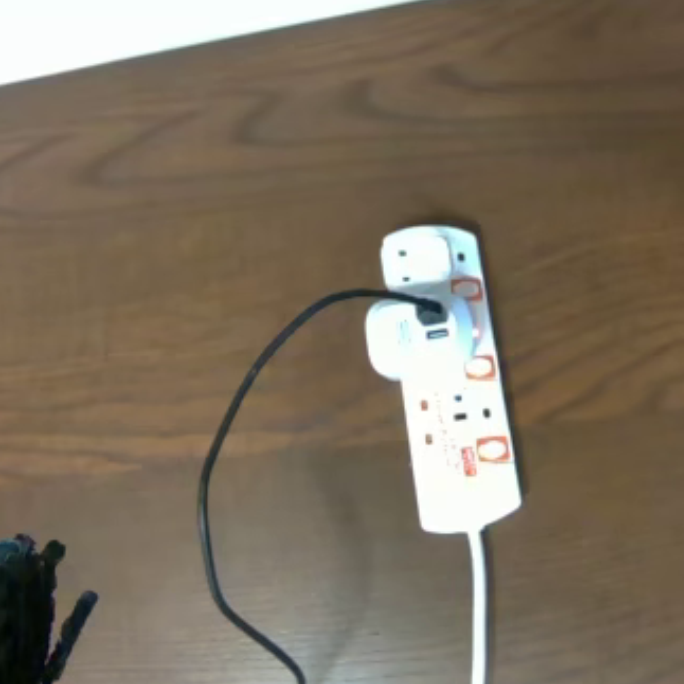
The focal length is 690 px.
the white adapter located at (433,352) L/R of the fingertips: right
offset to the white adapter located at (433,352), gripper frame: right: 3.6 cm, down: 12.2 cm, forward: 31.3 cm
